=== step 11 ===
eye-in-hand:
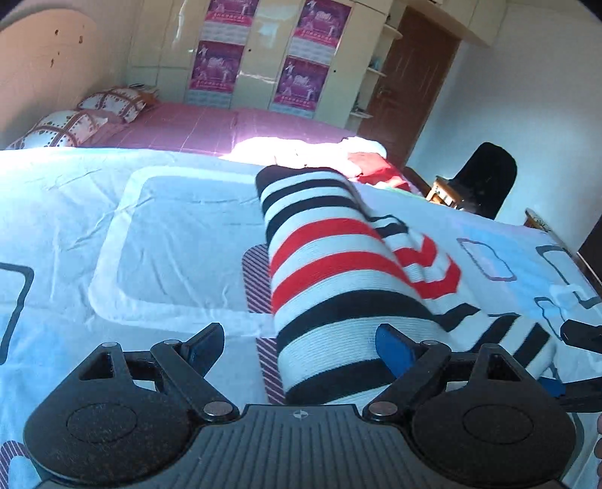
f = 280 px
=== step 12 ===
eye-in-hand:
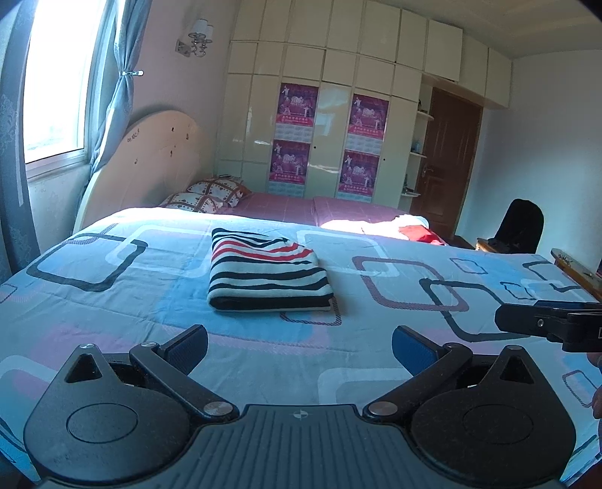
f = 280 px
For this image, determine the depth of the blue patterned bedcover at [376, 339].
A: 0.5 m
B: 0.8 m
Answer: A
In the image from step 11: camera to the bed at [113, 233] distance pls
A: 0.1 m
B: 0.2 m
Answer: B
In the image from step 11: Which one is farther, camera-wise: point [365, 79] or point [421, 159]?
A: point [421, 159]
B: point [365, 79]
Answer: A
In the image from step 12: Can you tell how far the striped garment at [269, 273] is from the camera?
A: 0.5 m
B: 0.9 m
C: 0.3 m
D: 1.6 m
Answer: A
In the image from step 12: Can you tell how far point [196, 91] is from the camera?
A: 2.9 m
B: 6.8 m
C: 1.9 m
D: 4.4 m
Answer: C
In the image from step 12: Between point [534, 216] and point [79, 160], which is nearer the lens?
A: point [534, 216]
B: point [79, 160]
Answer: B
